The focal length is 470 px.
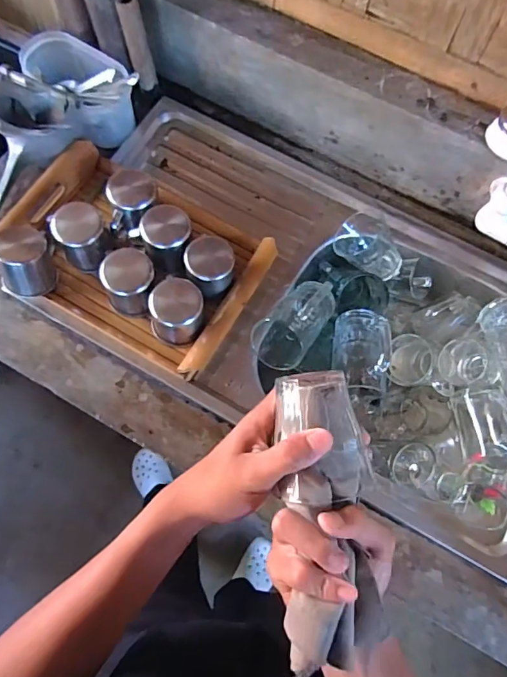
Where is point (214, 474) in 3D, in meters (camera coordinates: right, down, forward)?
(-0.028, 0.102, 0.330)

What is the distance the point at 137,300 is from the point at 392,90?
17.23 inches

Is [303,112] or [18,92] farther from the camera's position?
[303,112]

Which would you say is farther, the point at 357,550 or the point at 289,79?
the point at 289,79

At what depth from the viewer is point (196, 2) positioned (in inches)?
28.19

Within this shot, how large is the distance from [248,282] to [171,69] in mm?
405

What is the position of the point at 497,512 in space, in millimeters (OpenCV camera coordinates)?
(298, 216, 548)

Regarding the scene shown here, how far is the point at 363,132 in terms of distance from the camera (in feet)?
2.283

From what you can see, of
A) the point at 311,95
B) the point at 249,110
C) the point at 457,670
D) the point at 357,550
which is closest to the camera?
the point at 357,550

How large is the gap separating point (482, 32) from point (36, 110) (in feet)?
1.918

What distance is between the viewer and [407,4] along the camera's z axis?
24.88 inches

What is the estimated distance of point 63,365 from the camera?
0.615 m

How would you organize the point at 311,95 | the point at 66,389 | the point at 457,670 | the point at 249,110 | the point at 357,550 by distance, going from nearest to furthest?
the point at 357,550 < the point at 66,389 < the point at 311,95 < the point at 249,110 < the point at 457,670

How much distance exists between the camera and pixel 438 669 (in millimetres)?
1200

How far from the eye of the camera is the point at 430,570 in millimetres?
529

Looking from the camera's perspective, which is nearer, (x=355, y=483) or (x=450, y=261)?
(x=355, y=483)

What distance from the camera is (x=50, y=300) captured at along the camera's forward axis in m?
0.622

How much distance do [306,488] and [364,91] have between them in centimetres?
55.5

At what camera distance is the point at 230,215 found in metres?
0.710

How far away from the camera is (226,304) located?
62.3 centimetres

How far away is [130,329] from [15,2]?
70.4cm

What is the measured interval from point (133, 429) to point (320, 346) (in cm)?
28.8

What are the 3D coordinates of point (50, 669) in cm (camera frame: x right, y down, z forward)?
(-13.9, 22.8, 29.5)
